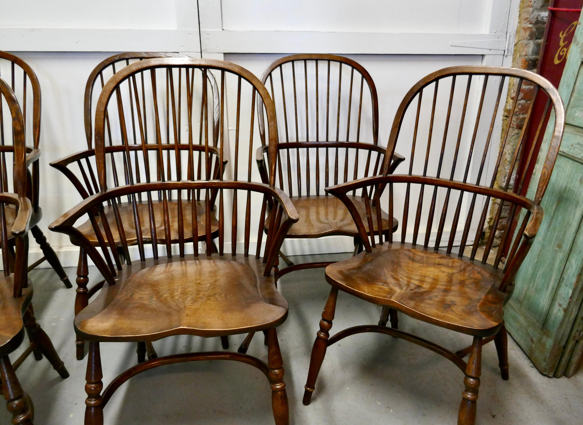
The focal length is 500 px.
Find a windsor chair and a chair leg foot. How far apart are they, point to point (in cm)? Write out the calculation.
Windsor chair: pixel (88, 164), depth ≈ 165.8 cm
Chair leg foot: pixel (319, 346), depth ≈ 141.3 cm
Offset across the image ≈ 91.8 cm
Depth offset = 165.8 − 141.3 = 24.5 cm
Straight-line distance = √(offset across the image² + depth offset²) = √(91.8² + 24.5²) = 95.0 cm
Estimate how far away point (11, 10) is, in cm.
187.8
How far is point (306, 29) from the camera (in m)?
2.013
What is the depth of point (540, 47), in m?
2.033
